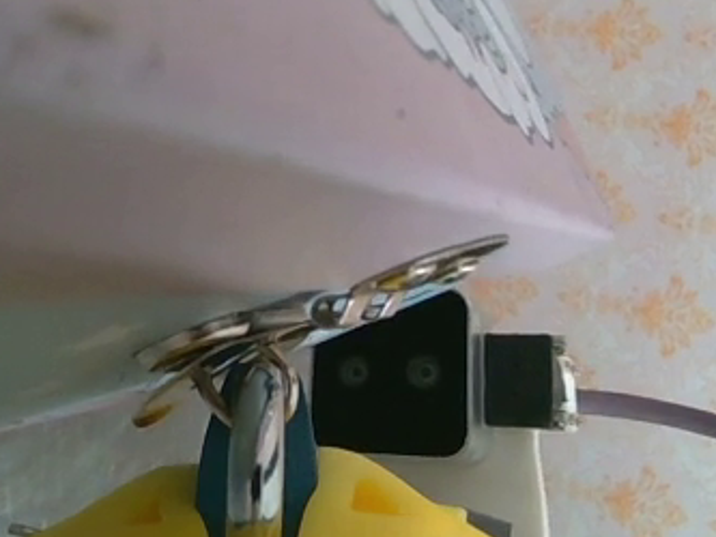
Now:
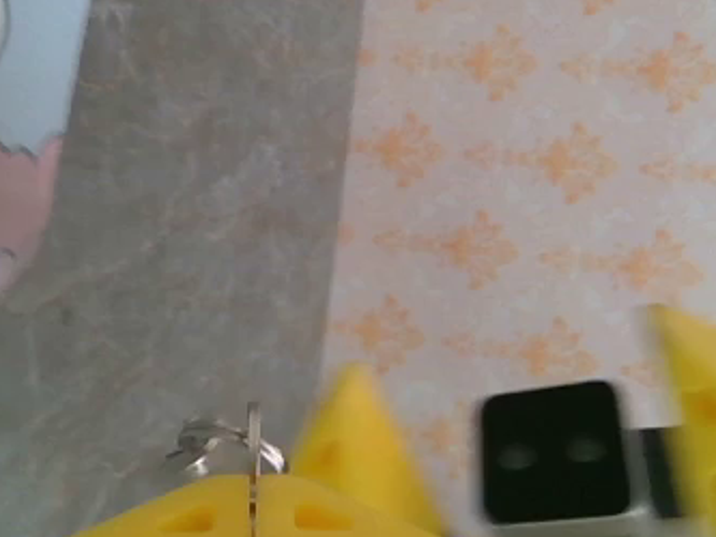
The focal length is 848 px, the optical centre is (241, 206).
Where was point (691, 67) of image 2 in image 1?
[711, 124]
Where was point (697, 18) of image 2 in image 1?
out of view
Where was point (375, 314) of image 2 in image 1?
hidden
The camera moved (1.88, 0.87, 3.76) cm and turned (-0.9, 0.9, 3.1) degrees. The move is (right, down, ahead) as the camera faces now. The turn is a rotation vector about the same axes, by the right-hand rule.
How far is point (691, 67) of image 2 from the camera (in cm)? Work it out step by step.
In image 1: (711, 124)
Lens distortion: small
With the camera's turn undone = (711, 124) rotated by (0.9, -0.9, -3.1) degrees = (689, 87)
Parallax in y = 87 - 67 = 20 px
Pixels from centre = 87 - 206 = -119 px
Depth = (focal length · move down - pixels from centre · move ahead) / parallax = (848 · 0.87 - (-119) · 3.76) / 20 = (737.76 - (-447.44)) / 20 = 1185.2 / 20 = 59.3 cm
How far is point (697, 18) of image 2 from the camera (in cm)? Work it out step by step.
In image 1: out of view, so can't triangulate
Depth by eye ≈ 59.7 cm
